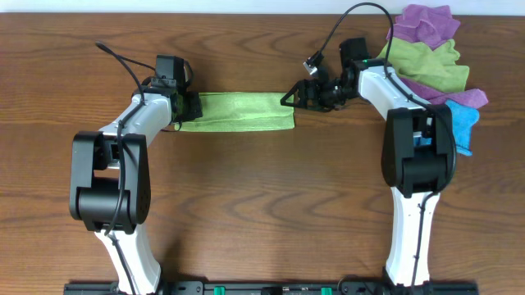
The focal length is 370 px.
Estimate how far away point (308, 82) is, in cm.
87.5
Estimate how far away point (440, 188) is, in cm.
59.0
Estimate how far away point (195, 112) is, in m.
0.875
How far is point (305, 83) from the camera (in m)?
0.861
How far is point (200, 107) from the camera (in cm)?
87.4
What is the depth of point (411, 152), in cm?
57.0
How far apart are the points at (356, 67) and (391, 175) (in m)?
0.255
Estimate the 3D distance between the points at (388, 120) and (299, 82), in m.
0.320
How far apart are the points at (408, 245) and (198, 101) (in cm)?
53.8
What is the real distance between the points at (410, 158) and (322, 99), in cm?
33.4
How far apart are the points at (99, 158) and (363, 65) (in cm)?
51.4
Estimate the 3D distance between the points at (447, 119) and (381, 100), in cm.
12.4
